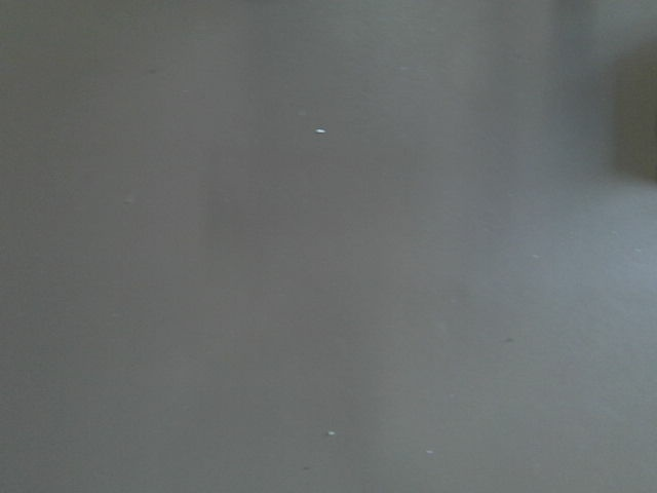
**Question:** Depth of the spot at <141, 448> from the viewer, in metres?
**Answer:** Roughly 0.318 m from the viewpoint.

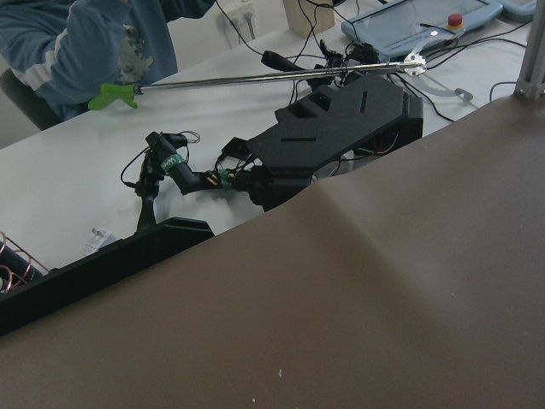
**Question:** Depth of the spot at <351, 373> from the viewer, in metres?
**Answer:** Roughly 0.362 m from the viewpoint.

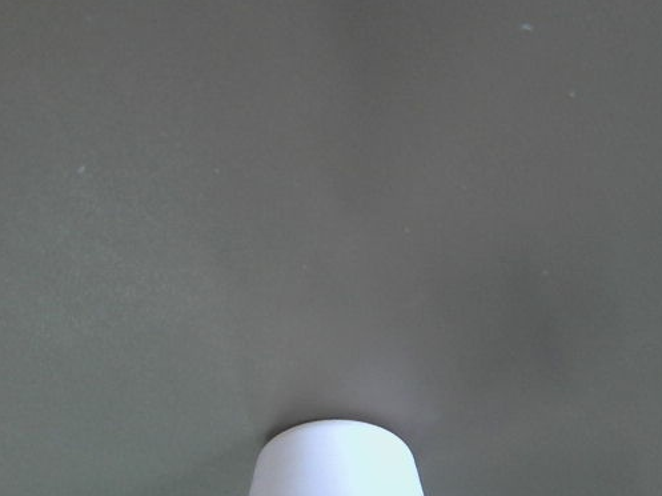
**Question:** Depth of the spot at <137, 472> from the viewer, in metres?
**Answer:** Roughly 0.240 m from the viewpoint.

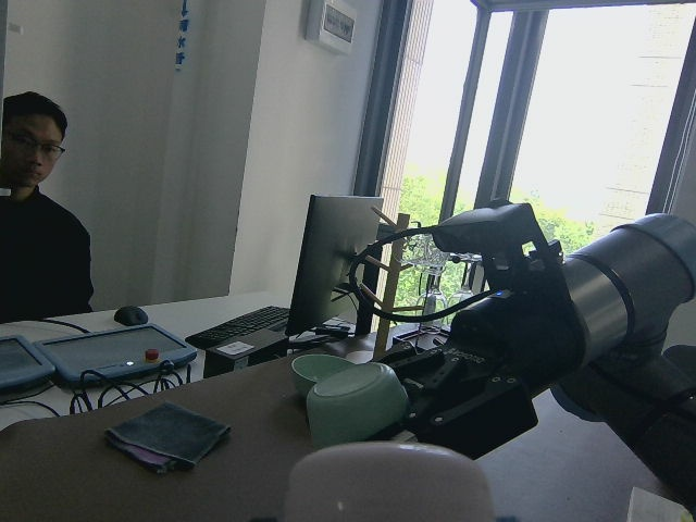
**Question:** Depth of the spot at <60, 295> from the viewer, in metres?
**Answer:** Roughly 1.627 m from the viewpoint.

